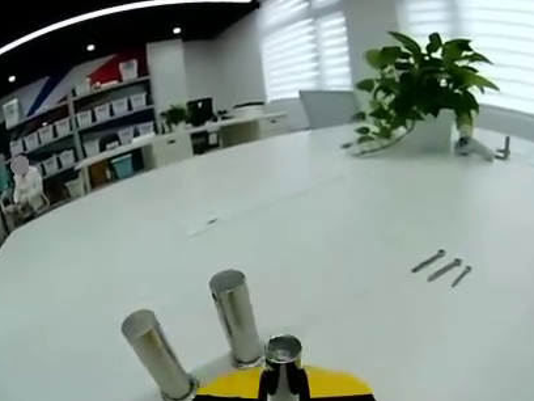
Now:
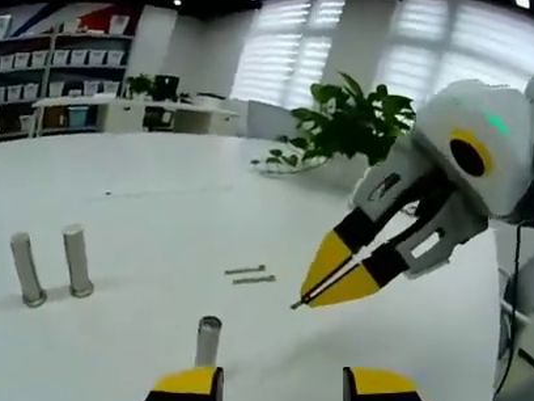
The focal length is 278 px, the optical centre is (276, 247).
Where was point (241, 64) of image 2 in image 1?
[265, 66]
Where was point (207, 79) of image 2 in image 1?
[238, 90]
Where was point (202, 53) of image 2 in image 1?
[221, 68]
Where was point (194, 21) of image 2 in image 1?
[201, 43]
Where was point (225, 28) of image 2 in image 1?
[234, 37]
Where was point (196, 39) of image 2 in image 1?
[211, 58]
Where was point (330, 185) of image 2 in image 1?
[421, 150]
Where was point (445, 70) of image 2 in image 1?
[462, 5]
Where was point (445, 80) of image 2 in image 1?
[466, 16]
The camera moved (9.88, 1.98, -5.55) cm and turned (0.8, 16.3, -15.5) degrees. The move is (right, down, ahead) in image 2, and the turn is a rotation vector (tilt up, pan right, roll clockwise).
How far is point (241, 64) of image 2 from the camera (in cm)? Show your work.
In image 1: (265, 66)
Lens distortion: too large to triangulate
Depth: about 362.2 cm
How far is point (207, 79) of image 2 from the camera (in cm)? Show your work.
In image 1: (238, 90)
Lens distortion: too large to triangulate
Depth: about 425.5 cm
